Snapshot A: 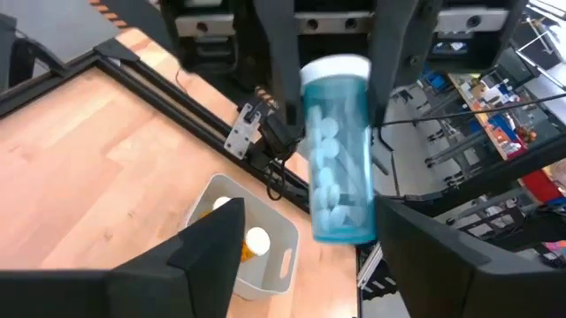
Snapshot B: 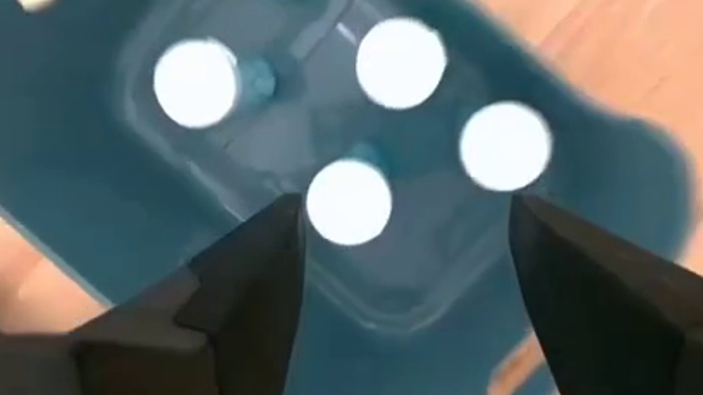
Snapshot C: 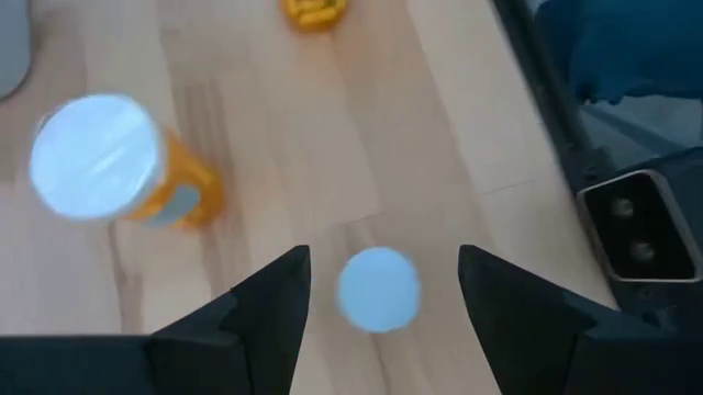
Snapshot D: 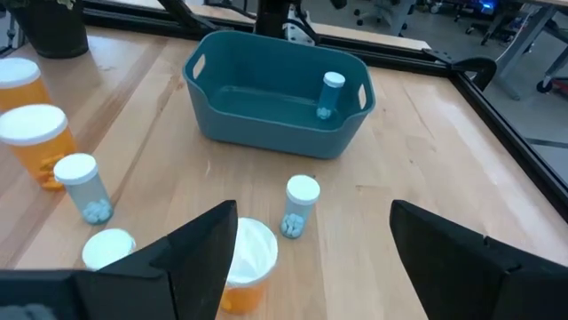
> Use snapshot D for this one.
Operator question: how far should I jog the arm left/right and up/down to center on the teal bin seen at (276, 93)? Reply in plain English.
Jog 24 mm to the left and 1 mm up.
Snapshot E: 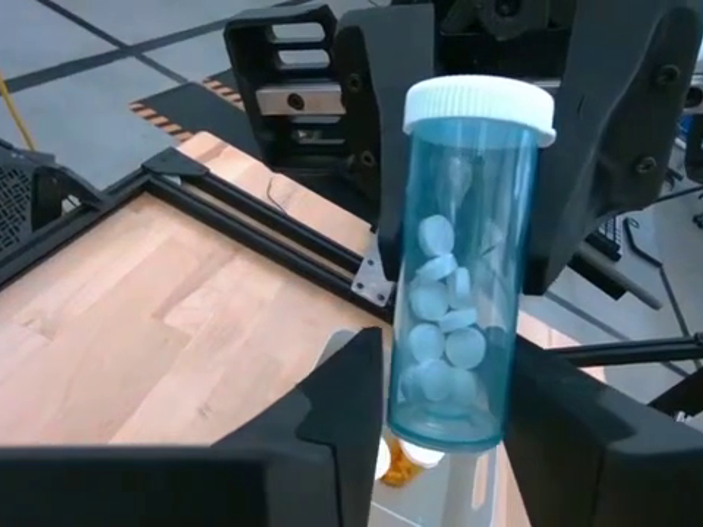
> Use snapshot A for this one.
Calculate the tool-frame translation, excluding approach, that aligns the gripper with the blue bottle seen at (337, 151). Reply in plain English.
Move the gripper 8 mm to the right and 24 mm up.
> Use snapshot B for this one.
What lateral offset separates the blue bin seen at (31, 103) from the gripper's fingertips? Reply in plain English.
Should be 126 mm to the left.
